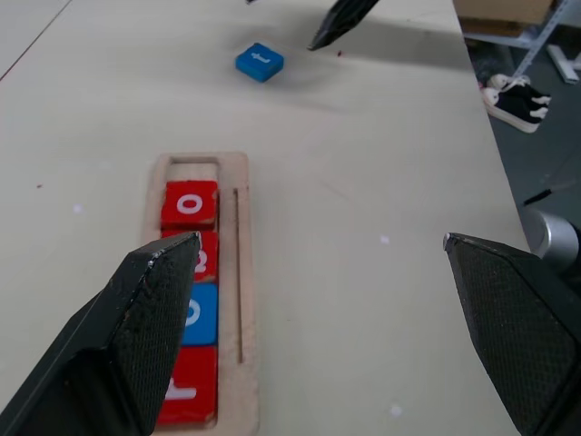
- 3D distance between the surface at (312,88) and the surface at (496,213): 16.7 cm
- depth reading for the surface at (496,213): 24.2 cm
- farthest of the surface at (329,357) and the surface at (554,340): The surface at (329,357)
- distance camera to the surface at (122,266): 7.3 cm
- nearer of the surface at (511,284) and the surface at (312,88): The surface at (511,284)
